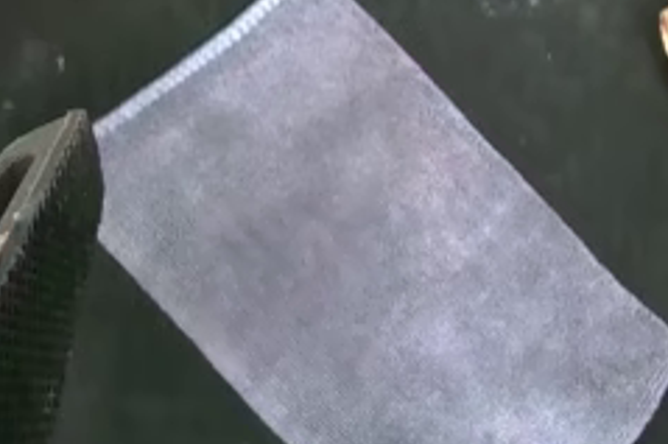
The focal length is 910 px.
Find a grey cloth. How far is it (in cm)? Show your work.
Location: (387, 291)
Opposite edges: (259, 412), (511, 170)
Apparent size = sqrt((511 - 259)^2 + (412 - 170)^2) = 349 px
Physical size: about 11.2 cm
Depth = focal length * physical size / apparent size = 910 * 11.2 / 349 = 29.2 cm
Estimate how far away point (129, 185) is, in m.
0.27
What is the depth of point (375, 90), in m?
0.30
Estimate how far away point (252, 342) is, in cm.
25.8
